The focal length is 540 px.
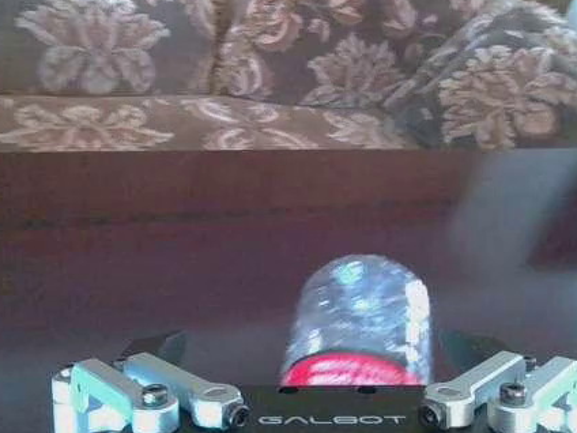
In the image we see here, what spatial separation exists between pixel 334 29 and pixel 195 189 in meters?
1.09

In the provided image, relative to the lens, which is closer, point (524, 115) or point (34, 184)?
point (34, 184)

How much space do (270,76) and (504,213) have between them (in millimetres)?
995

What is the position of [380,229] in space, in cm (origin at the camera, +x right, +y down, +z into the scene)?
(6.6, 0.9, 38.5)

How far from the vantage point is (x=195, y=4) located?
4.225 ft

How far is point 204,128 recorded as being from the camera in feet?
3.92

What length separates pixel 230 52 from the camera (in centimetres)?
133.7

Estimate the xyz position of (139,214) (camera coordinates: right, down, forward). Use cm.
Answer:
(-9.5, -0.1, 34.1)

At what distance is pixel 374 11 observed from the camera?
4.475 ft

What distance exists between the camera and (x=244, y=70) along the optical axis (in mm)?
1332

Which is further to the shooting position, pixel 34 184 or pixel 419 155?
pixel 419 155

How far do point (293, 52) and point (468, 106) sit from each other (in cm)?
44.3

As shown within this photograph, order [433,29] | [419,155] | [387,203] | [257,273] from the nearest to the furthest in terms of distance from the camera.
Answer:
[257,273], [387,203], [419,155], [433,29]

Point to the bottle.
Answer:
(361, 317)

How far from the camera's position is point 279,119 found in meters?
1.31

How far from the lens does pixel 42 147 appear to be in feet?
3.35

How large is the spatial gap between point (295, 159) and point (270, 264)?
0.12m

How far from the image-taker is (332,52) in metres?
1.35
